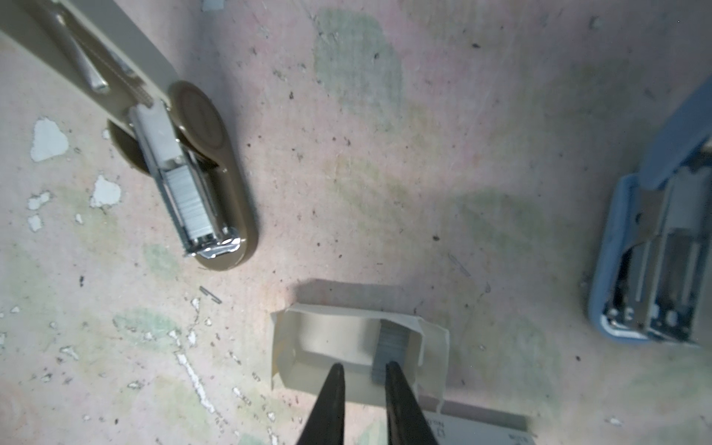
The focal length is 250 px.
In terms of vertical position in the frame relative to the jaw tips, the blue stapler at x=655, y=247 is further up.
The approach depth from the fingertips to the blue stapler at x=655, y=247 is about 0.009 m.
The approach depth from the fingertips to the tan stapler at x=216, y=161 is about 0.038 m.
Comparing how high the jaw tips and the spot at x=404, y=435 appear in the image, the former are higher.
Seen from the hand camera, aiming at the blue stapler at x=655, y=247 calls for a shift up.
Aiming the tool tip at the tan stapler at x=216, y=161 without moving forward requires 0.055 m to the left and 0.067 m up.
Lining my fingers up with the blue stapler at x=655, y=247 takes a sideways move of 0.097 m to the right.
